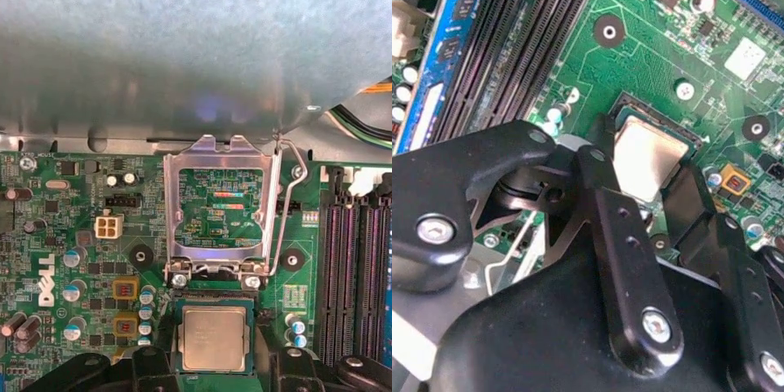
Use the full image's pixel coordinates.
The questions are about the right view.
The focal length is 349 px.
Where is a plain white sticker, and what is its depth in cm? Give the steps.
Location: (745, 59)
Edge pixels: (734, 51), (756, 67)
Span in the image = √((756 − 734)² + (67 − 51)²) = 27 px
Real span ≈ 1.1 cm
Depth = focal length × real span / span in the image = 349 × 1.1 / 27 = 14.2 cm
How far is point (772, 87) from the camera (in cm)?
14.4
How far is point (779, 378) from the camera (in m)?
0.068
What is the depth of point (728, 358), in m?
0.074
